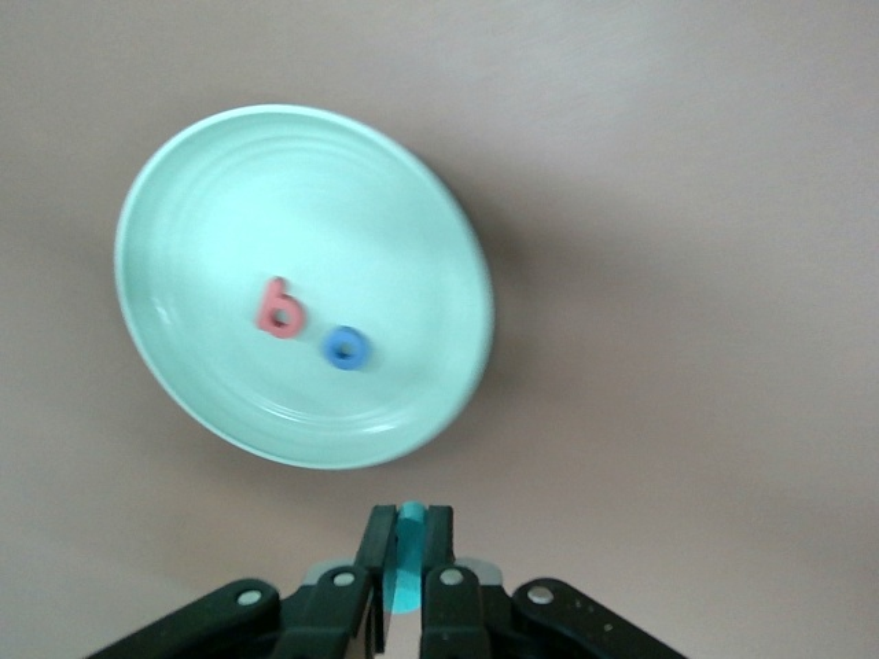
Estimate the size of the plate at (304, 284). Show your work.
Actual size ≈ 19.7 cm
Edge pixels: (163, 146), (444, 427)
Size in pixels = √((444 − 163)² + (427 − 146)²) = 397 px
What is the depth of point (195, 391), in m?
0.312
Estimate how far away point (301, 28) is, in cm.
24.8
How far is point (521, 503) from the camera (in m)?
0.340
